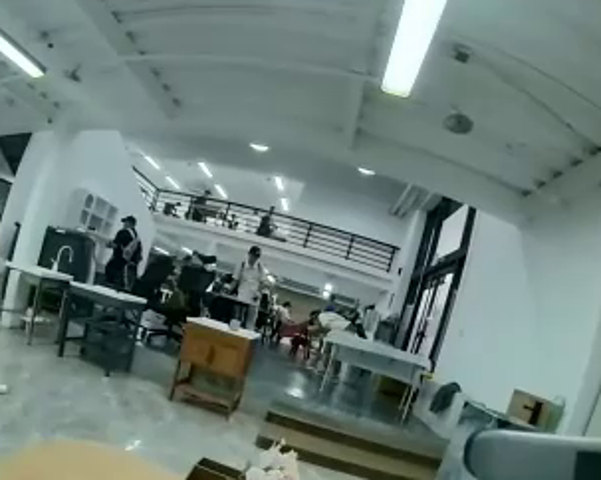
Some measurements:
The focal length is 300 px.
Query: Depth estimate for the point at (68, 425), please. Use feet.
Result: 4.0 ft
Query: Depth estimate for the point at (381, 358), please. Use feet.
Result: 10.3 ft
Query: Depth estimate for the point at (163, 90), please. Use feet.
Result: 9.2 ft
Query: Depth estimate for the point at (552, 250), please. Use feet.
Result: 7.0 ft
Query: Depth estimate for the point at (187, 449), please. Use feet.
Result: 4.7 ft
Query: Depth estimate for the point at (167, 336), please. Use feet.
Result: 10.3 ft
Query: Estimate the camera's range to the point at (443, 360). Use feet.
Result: 11.0 ft
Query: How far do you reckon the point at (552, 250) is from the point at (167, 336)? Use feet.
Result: 12.7 ft
